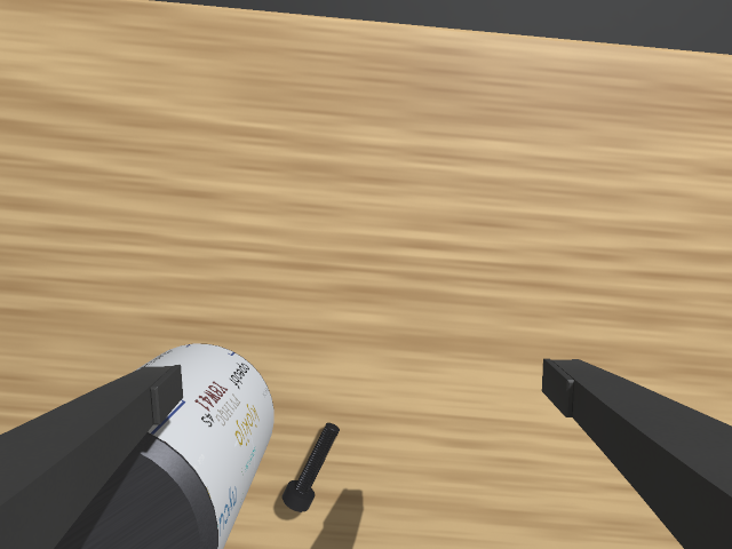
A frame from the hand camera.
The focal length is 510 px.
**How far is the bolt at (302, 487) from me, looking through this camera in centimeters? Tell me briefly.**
Estimated at 25.4 centimetres.

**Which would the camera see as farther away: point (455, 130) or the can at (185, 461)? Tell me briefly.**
Looks like point (455, 130).

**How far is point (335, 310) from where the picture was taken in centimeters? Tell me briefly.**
Depth: 25.7 centimetres.

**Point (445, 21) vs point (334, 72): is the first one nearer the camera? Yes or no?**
No

